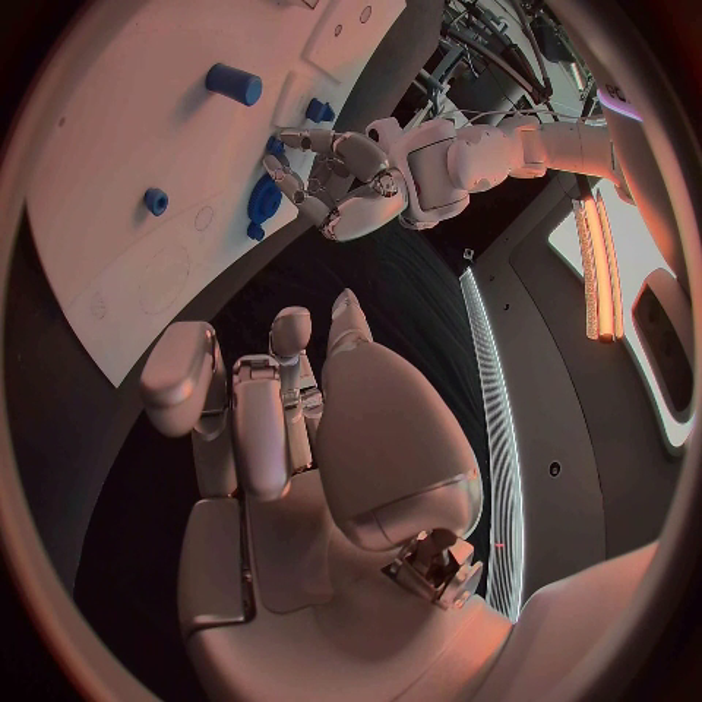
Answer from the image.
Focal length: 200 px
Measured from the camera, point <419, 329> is 1.36 m away.
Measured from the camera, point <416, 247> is 2.05 m away.
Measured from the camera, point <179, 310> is 0.18 m away.
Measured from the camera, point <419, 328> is 1.37 m away.
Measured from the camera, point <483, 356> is 1.93 m away.
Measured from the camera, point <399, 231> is 1.91 m away.
